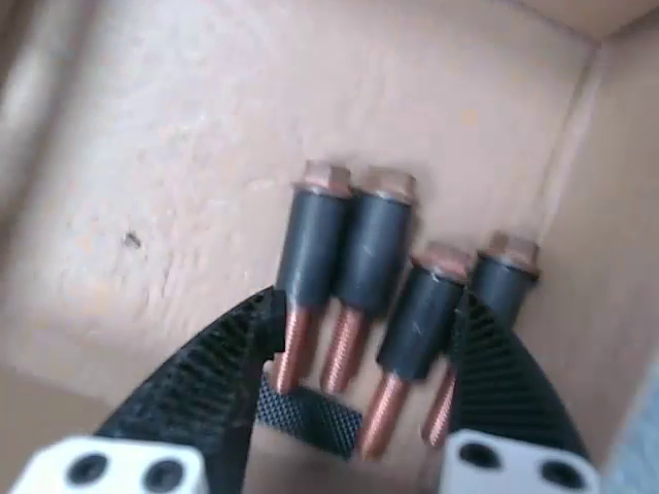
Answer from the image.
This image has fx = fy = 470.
Find the depth of the box floor at x=155, y=124. A rough figure will do.
Answer: Approx. 143 mm
Say how far the box floor at x=155, y=124 is from the spot at pixel x=568, y=328. A rough figure will do.
Answer: Approx. 135 mm
Give the depth of the spot at pixel x=568, y=328 relative to the camera. A rough figure will do.
Answer: Approx. 133 mm
What's the range from the camera to the spot at pixel x=384, y=96? A rough figure will do.
Answer: Approx. 144 mm
Is the spot at pixel x=326, y=130 more distant from the camera than 59 mm?
Answer: Yes
Let me know the depth of the spot at pixel x=41, y=192. A rough figure will do.
Answer: Approx. 144 mm
how far away is the spot at pixel x=340, y=295 from the camera in this shot
A rough figure will do.
Answer: Approx. 148 mm
